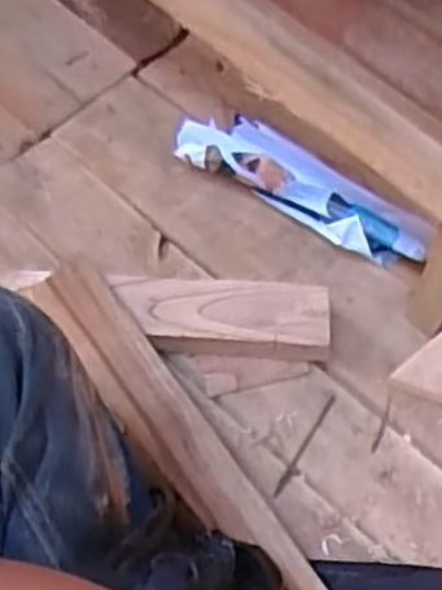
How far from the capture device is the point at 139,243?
2.827 ft

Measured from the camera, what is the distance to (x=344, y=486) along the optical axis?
757 mm

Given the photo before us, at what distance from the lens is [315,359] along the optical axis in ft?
2.611

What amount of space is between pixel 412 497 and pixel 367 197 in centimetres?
29.6

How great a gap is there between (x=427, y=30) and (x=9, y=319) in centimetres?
66.7

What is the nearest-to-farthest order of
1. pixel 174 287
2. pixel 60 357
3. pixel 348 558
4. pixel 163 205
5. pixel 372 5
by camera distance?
1. pixel 60 357
2. pixel 348 558
3. pixel 174 287
4. pixel 163 205
5. pixel 372 5

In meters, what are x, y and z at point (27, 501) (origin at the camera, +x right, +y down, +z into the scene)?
(-0.114, 0.121, 0.515)

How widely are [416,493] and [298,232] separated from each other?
0.276m

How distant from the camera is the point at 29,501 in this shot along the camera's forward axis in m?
0.516

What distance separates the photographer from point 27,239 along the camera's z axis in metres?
0.879

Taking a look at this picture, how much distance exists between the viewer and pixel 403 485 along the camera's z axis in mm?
761

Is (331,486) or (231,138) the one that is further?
(231,138)

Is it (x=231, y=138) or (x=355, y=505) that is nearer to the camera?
(x=355, y=505)

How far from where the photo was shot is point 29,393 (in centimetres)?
53.4

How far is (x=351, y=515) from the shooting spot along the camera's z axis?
0.741 m

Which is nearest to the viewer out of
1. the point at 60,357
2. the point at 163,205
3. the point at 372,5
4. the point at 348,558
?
the point at 60,357

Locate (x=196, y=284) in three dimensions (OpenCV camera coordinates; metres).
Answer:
(-0.022, -0.008, 0.804)

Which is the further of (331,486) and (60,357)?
(331,486)

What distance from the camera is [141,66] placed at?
0.962 meters

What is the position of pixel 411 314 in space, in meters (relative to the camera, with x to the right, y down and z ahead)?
(0.178, 0.020, 0.851)

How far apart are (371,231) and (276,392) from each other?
0.592 feet

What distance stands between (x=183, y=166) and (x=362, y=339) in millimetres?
247

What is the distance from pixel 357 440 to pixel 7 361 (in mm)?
361
